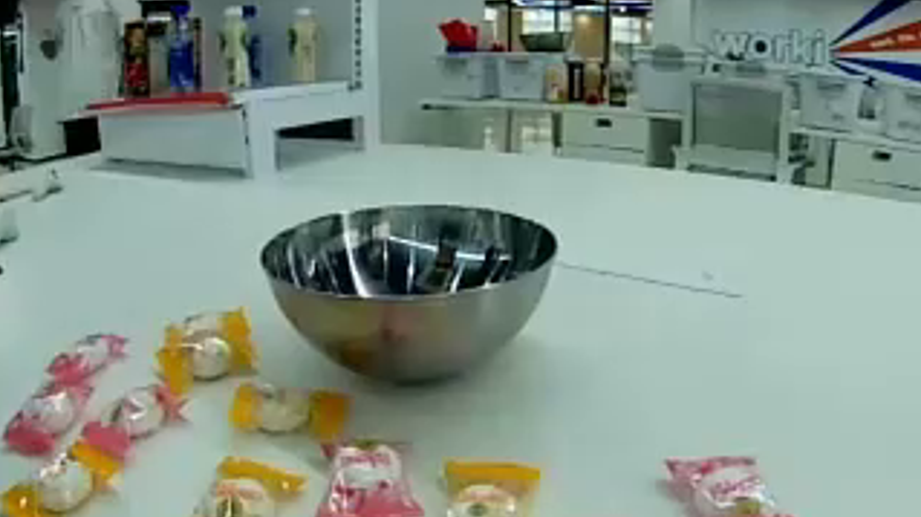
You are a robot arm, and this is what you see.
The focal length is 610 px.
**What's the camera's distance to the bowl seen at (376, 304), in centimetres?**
Around 32.0 centimetres.

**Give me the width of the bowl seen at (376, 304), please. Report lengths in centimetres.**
Around 15.5 centimetres.

